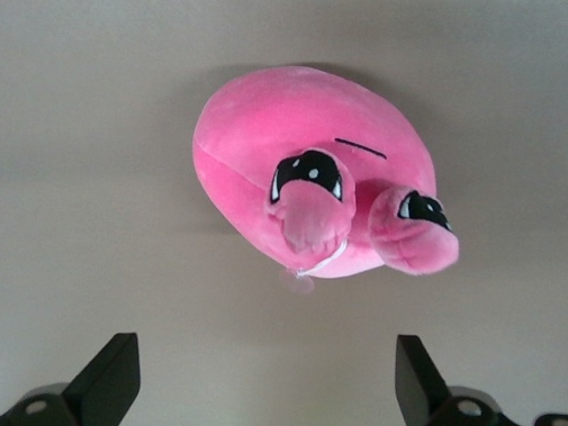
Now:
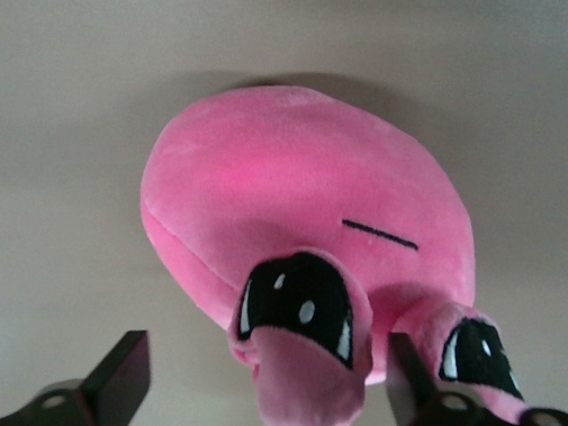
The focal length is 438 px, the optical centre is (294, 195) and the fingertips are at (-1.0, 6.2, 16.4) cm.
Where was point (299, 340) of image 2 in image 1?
[309, 183]
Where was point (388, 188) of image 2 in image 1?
[365, 119]
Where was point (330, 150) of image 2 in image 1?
[324, 96]
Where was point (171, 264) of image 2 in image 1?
[219, 189]
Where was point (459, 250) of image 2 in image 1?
[417, 164]
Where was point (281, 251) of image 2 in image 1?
[296, 153]
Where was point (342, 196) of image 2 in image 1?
[334, 123]
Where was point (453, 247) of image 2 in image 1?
[412, 162]
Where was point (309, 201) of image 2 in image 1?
[313, 127]
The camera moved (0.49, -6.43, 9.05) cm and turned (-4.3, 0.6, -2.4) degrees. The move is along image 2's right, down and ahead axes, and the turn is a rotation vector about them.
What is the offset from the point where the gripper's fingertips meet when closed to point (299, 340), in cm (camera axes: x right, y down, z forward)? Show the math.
In image 1: (309, 183)
Lens distortion: small
With the camera's turn undone = (309, 183) rotated by (4.3, -0.6, 2.4) degrees = (306, 151)
Shift in y = 151 - 340 = -189 px
Pixels from centre = 151 - 195 = -44 px
Depth = (focal length * move down - pixels from centre * move ahead) / shift = (438 * (-6.43) - (-44) * 9.05) / (-189) = (-2816.34 - (-398.2)) / (-189) = -2418.14 / (-189) = 12.8 cm
Right of the camera = (x - centre x) * depth / focal length = (299 - 294) * 12.8 / 438 = 0.1 cm
Down from the camera = (y - centre y) * depth / focal length = (340 - 195) * 12.8 / 438 = 4.2 cm
From the fingertips = (right, down, depth) - fingertips = (0.1, 4.2, 12.8) - (-1.0, 6.2, 16.4) = (1.1, -2.0, -3.6) cm
Between the fingers? no
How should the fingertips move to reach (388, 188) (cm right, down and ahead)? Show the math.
In image 1: (365, 119)
Lens distortion: small
With the camera's turn undone = (365, 119) rotated by (4.3, -0.6, 2.4) degrees = (365, 88)
Shift in y = 88 - 188 = -100 px
Pixels from centre = 88 - 195 = -107 px
Depth = (focal length * move down - pixels from centre * move ahead) / shift = (438 * (-6.43) - (-107) * 9.05) / (-100) = (-2816.34 - (-968.35)) / (-100) = -1847.99 / (-100) = 18.5 cm
Right of the camera = (x - centre x) * depth / focal length = (388 - 294) * 18.5 / 438 = 4.0 cm
Down from the camera = (y - centre y) * depth / focal length = (188 - 195) * 18.5 / 438 = -0.3 cm
From the fingertips = (right, down, depth) - fingertips = (4.0, -0.3, 18.5) - (-1.0, 6.2, 16.4) = (5.0, -6.5, 2.1) cm
Between the fingers? no
